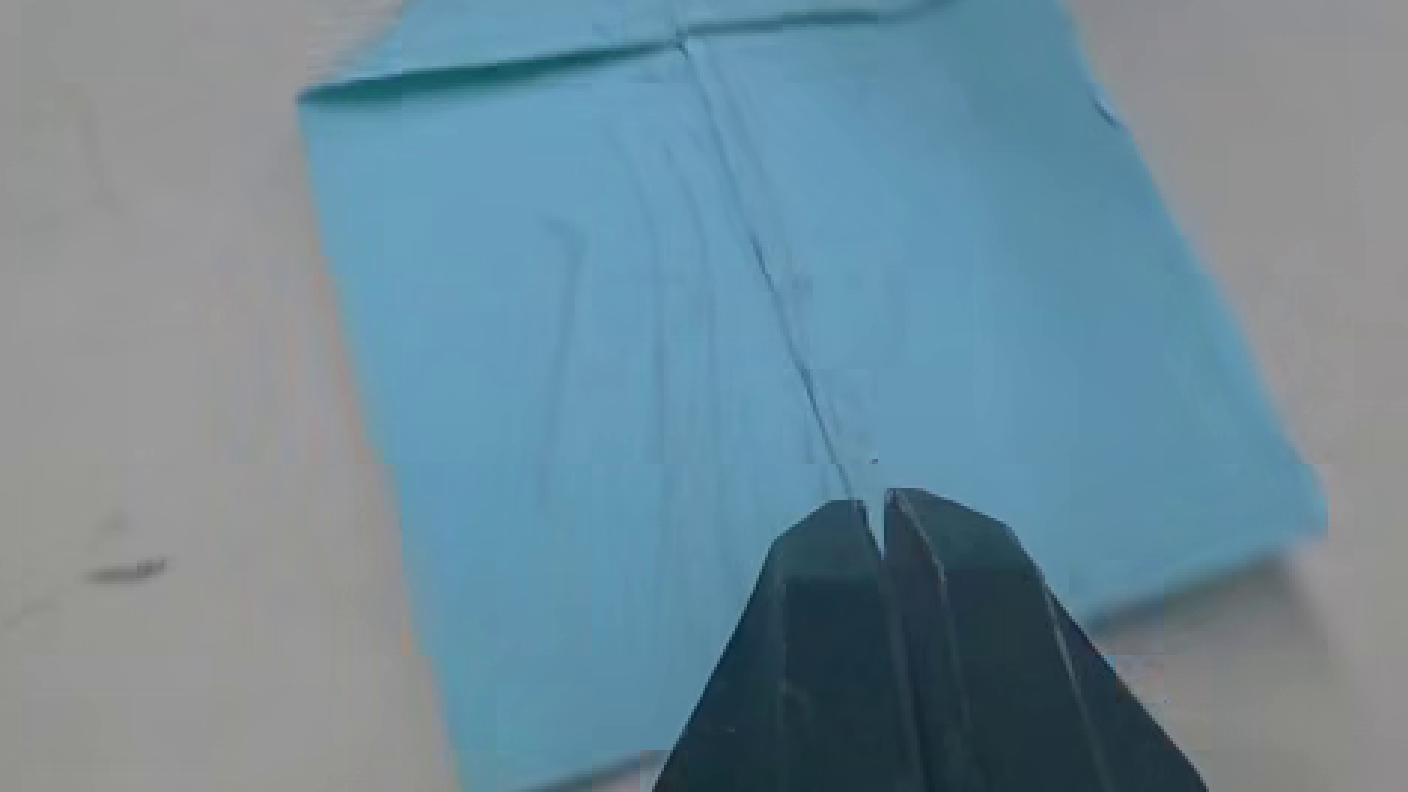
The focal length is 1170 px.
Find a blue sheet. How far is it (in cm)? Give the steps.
Pixel: (745, 209)
Endpoints: (362, 383), (1129, 143)
Span in pixels = √((1129 − 362)² + (383 − 143)²) = 804 px
Physical span ≈ 8.6 cm
Depth = focal length × physical span / span in pixels = 1170 × 8.6 / 804 = 12.5 cm
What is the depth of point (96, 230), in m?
0.119
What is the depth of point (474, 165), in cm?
12.2
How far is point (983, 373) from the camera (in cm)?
11.6
